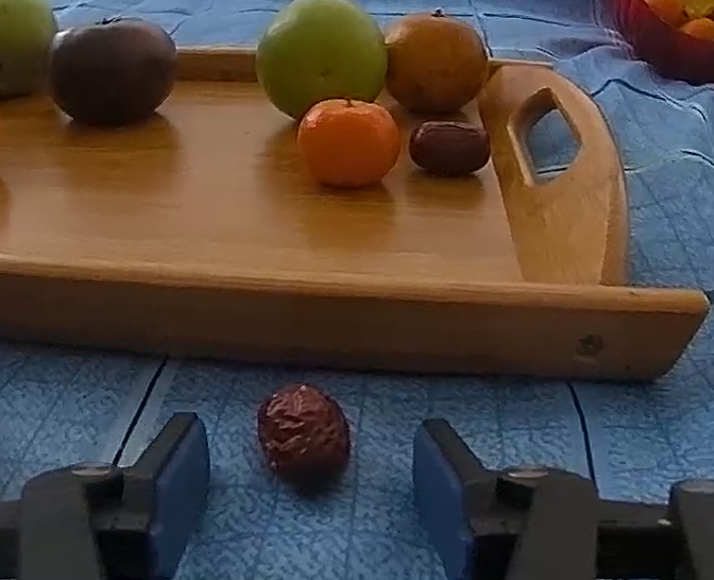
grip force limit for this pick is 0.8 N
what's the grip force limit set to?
0.8 N
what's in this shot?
A wrinkled dark red fruit sits between two gripper fingers on a blue patterned cloth, in front of a wooden tray with several fruits on it.
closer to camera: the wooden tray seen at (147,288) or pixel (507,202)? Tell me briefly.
Looks like the wooden tray seen at (147,288).
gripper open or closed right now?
The gripper is open.
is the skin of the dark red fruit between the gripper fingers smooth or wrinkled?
wrinkled
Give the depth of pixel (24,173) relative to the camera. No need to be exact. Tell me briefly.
0.30 m.
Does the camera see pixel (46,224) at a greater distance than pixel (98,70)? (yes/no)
No.
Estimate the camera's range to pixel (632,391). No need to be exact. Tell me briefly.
Looks like 0.20 m.
